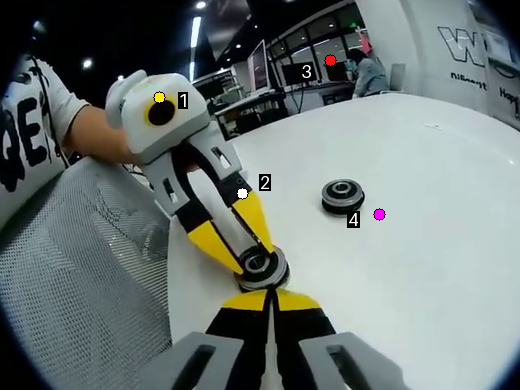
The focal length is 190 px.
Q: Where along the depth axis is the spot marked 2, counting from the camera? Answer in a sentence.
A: The spot marked 2 sits 139 millimeters from the camera.
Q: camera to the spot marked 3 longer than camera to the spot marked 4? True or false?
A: true
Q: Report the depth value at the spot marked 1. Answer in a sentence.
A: In camera coordinates, the spot marked 1 has a depth of 96 millimeters.
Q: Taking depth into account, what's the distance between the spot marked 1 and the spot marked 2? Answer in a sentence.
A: From the spot marked 1 to the spot marked 2 it is 94 millimeters.
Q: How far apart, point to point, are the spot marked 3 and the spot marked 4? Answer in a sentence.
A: As the crow flies, the spot marked 3 to the spot marked 4 is 4127 millimeters.
